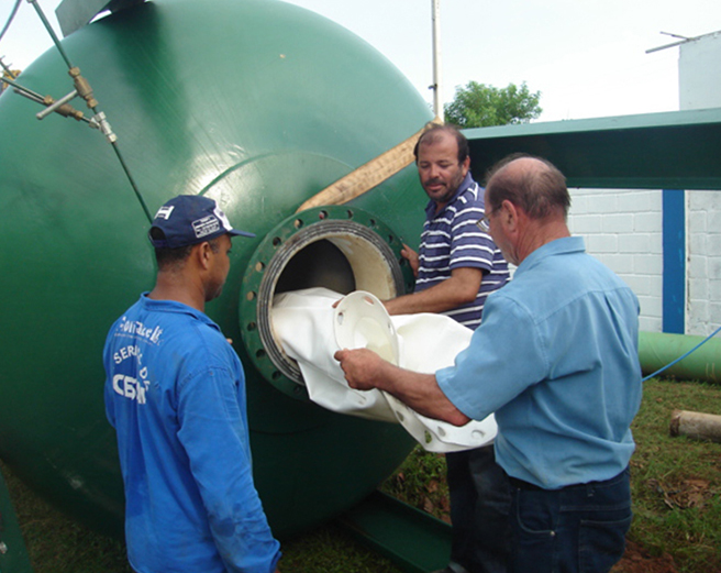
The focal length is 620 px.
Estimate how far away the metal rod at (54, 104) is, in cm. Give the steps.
Edge pixels: (37, 117), (77, 92)
Actual size ~ 14.9 cm
Size in pixels = sqrt((77 - 37)**2 + (117 - 92)**2) = 47 px
Distance from the camera = focal length * actual size / size in pixels = 620 * 14.9 / 47 = 196.6 cm
